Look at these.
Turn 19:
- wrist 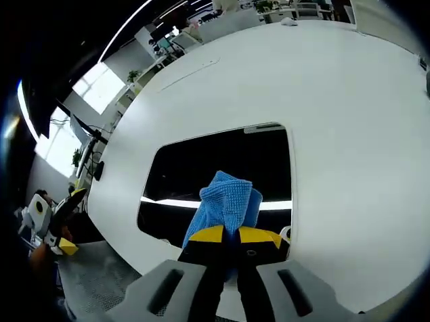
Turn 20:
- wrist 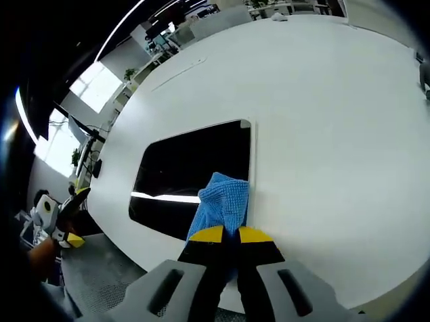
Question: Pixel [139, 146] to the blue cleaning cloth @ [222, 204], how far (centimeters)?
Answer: 29.8cm

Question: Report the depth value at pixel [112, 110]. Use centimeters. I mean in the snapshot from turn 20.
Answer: 378.3cm

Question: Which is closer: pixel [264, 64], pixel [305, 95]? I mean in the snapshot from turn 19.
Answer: Pixel [305, 95]

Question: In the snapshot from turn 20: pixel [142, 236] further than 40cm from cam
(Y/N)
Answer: N

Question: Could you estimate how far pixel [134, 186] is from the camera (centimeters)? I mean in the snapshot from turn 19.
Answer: 26.3cm

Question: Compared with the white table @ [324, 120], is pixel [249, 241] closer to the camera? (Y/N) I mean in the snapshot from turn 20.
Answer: Y

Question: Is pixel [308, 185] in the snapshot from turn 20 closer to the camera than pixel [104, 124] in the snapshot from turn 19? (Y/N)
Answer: Y

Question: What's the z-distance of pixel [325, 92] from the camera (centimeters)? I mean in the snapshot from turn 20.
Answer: 13.9cm

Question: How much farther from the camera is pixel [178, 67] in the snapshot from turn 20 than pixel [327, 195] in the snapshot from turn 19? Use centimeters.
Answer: 44.3cm

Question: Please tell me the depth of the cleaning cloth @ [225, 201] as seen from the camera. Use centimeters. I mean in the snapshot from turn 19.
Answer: 10.9cm

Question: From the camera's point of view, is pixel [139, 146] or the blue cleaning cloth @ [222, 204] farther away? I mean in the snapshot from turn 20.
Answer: Pixel [139, 146]

